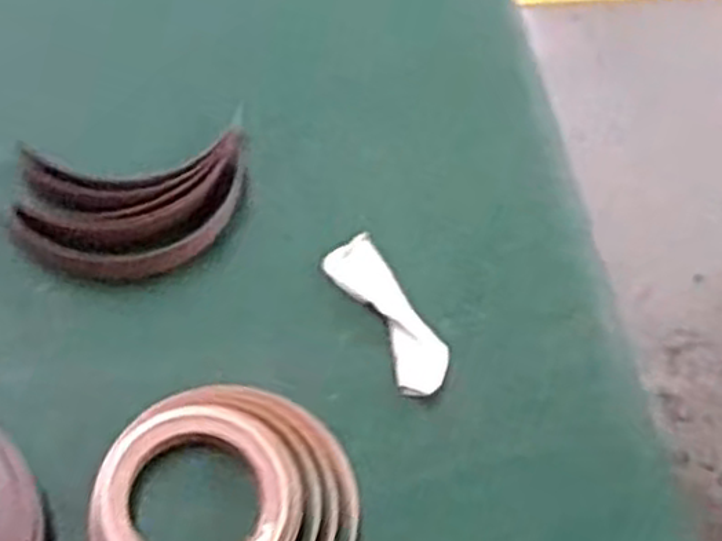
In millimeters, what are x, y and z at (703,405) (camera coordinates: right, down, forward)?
(602, 240, 1727)

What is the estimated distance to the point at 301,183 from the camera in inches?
25.19

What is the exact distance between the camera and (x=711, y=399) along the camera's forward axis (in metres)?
1.73

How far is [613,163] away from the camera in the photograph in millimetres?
1917

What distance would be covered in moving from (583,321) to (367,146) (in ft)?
0.62

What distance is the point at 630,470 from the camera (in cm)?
59.2

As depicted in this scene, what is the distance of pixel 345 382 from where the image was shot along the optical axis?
0.59 meters

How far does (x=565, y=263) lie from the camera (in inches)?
25.75

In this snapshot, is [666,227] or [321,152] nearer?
[321,152]

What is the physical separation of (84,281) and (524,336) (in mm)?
280

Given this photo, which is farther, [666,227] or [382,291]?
[666,227]

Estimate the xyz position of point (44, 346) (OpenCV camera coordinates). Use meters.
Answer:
(-0.192, 0.046, 0.570)

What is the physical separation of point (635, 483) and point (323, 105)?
33.3 centimetres

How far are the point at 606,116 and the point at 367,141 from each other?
56.65 inches

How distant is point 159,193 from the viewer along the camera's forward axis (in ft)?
1.98

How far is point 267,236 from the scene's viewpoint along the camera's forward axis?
620 mm

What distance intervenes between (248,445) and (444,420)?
0.410 ft

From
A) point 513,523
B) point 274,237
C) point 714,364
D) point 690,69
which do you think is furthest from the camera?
point 690,69

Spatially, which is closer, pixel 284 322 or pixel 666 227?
pixel 284 322

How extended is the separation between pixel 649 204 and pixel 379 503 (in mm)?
1426

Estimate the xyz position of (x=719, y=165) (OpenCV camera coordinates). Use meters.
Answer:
(0.702, -0.204, 1.947)

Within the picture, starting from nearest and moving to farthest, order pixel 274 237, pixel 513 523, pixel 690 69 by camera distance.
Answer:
pixel 513 523 → pixel 274 237 → pixel 690 69

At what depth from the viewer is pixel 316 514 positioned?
0.52 meters
